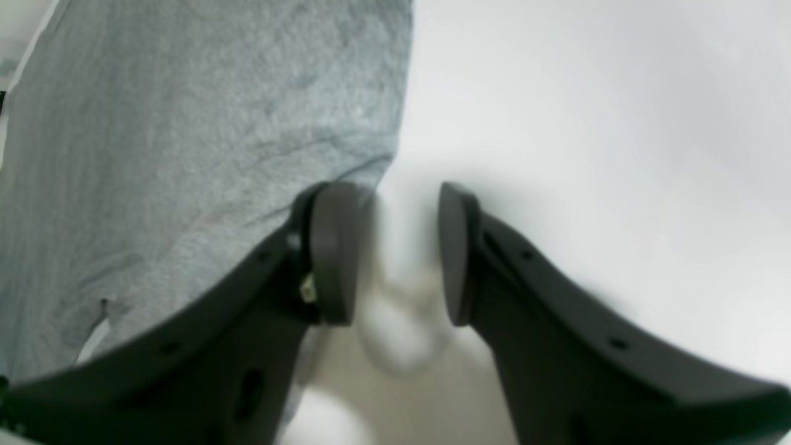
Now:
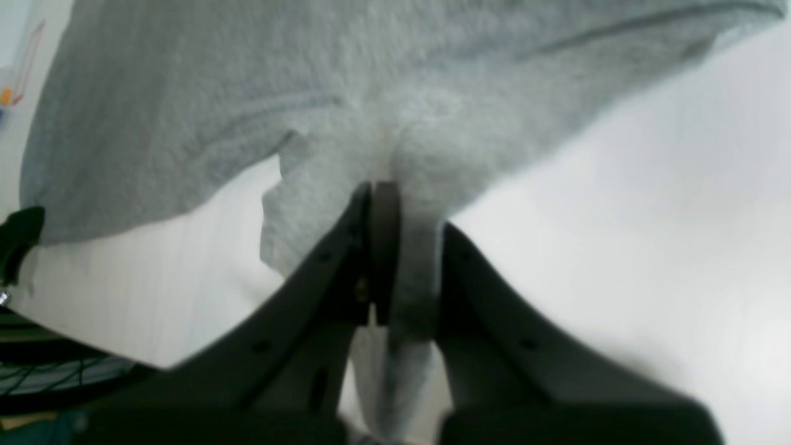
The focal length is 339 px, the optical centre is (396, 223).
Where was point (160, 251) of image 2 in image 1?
hidden
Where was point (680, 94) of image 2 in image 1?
hidden
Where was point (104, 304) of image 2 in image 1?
out of view
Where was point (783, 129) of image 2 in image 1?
[393, 243]
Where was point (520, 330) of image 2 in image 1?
on the gripper
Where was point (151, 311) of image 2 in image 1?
out of view
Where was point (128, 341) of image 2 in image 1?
out of view
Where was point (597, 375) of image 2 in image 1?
on the gripper
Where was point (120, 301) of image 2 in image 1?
out of view
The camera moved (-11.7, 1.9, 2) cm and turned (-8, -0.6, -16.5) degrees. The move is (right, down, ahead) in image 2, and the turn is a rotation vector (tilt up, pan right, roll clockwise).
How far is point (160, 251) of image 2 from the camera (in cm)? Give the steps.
In image 1: hidden, so can't triangulate
Depth by eye ≈ 26.6 cm
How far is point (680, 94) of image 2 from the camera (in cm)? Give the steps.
In image 1: hidden, so can't triangulate
Depth by eye ≈ 11.3 cm
